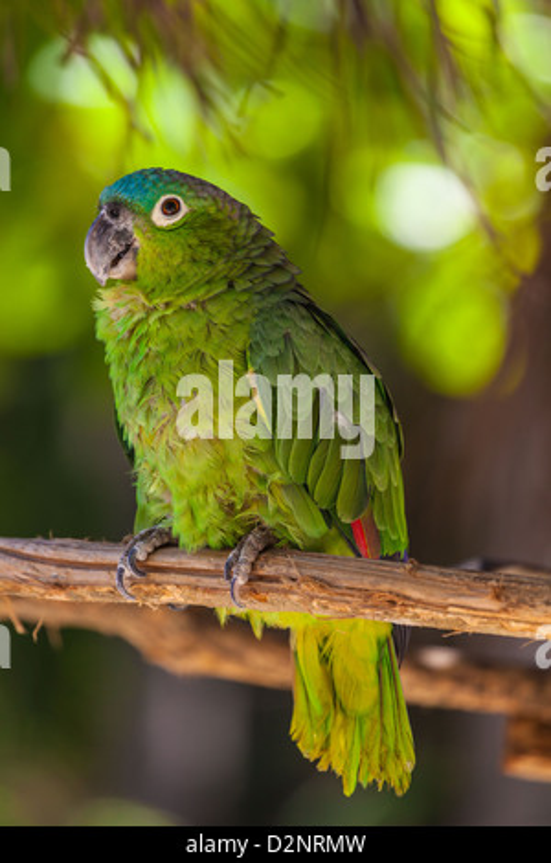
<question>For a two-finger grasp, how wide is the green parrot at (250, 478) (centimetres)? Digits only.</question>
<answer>12.9</answer>
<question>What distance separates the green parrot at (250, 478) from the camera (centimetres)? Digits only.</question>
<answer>64.3</answer>
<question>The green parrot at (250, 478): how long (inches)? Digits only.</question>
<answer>13.0</answer>
